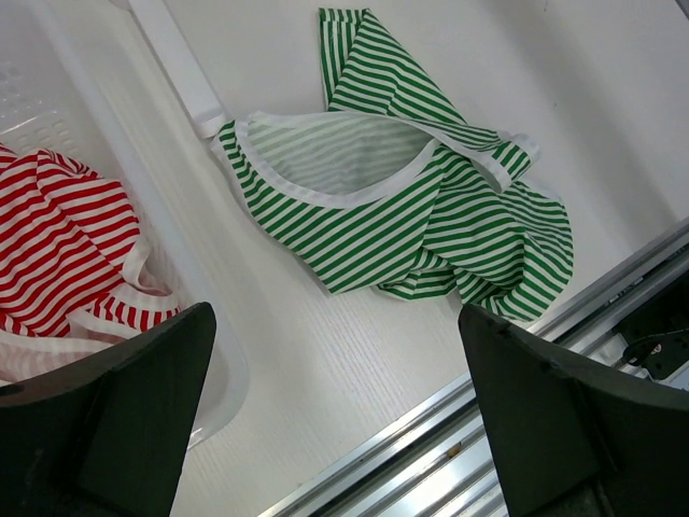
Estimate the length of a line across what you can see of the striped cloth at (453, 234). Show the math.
True size ~ 28.0 cm
Edge pixels: (308, 115), (545, 309)
Apparent size = sqrt((545 - 308)**2 + (309 - 115)**2) = 306 px
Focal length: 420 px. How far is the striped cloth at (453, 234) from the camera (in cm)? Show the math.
Depth = focal length * true size / apparent size = 420 * 28.0 / 306 = 38.4 cm
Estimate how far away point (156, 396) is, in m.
0.103
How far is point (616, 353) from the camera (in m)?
0.431
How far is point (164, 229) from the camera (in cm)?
27.8
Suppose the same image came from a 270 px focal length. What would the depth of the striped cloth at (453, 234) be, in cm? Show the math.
Depth = focal length * true size / apparent size = 270 * 28.0 / 306 = 24.7 cm
